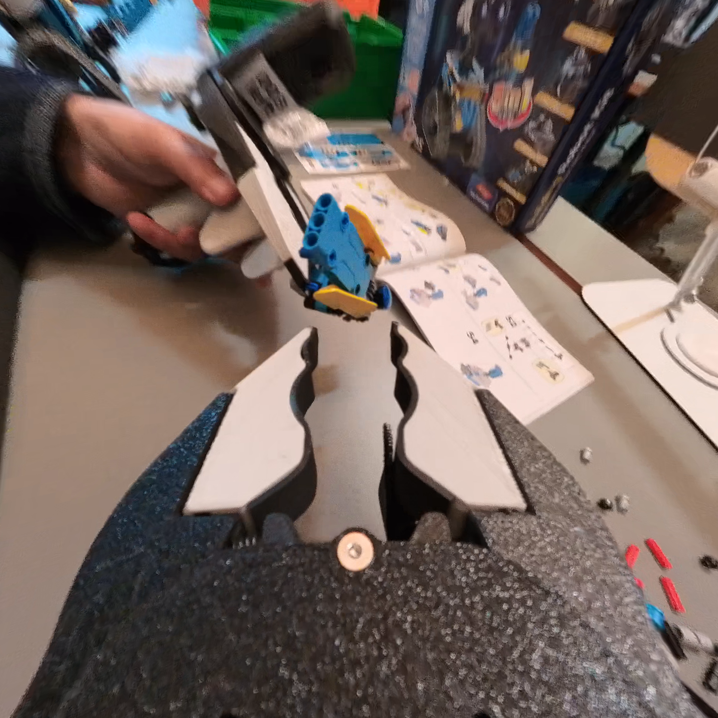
depth from camera for the model at (x=342, y=260)
(in centimeters) Roughly is fine. -> ~13 centimetres
depth from camera for the open instruction booklet at (x=466, y=322)
(in centimeters) Roughly is fine. -> ~28 centimetres
depth from camera for the sticker sheet at (x=349, y=155)
(in centimeters) Roughly is fine. -> ~45 centimetres
depth from camera for pixel (x=92, y=390)
(in centimeters) Roughly is fine. -> ~19 centimetres
depth from camera for the printed toy box at (x=524, y=97)
(in centimeters) Roughly is fine. -> ~32 centimetres
